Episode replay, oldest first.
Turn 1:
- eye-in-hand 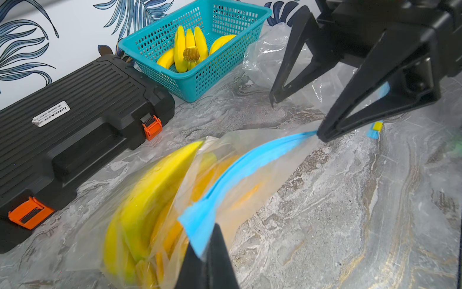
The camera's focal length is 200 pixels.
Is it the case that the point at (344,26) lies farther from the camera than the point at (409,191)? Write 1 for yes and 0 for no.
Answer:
0
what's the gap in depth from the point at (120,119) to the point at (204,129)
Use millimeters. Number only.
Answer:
82
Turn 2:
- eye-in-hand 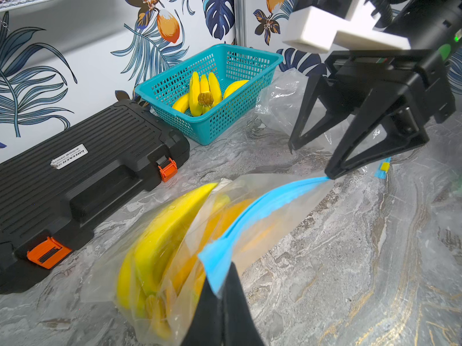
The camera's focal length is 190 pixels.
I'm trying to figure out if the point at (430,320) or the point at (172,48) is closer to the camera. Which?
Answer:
point at (430,320)
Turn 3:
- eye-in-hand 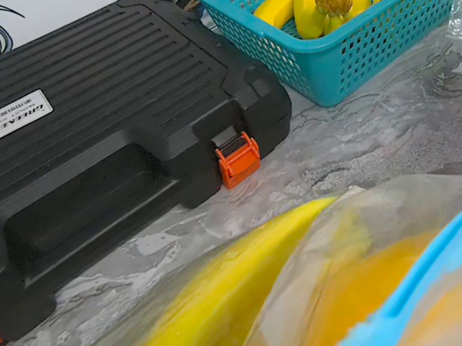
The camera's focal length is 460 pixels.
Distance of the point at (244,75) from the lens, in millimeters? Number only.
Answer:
426
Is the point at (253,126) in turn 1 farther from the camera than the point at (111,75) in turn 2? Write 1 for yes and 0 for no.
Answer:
0
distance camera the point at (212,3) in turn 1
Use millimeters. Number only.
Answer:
603
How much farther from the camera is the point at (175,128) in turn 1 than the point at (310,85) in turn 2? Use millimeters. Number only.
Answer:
207
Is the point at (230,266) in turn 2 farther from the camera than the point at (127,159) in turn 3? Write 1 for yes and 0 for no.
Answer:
0
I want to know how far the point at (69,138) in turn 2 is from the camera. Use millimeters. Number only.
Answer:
417
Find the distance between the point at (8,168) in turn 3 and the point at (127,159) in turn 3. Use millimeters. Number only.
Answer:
87
